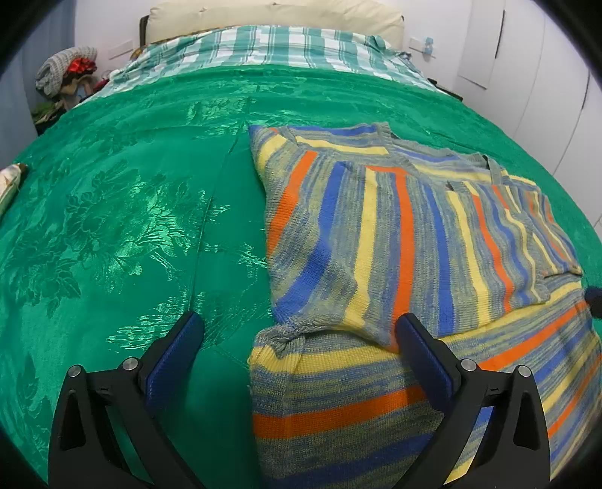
* **striped knit sweater position in the image:** 395,240
* **can see the green bedspread:** true
* **lens-to-spot at pixel 172,245 distance:** 11 cm
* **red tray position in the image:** red tray not found
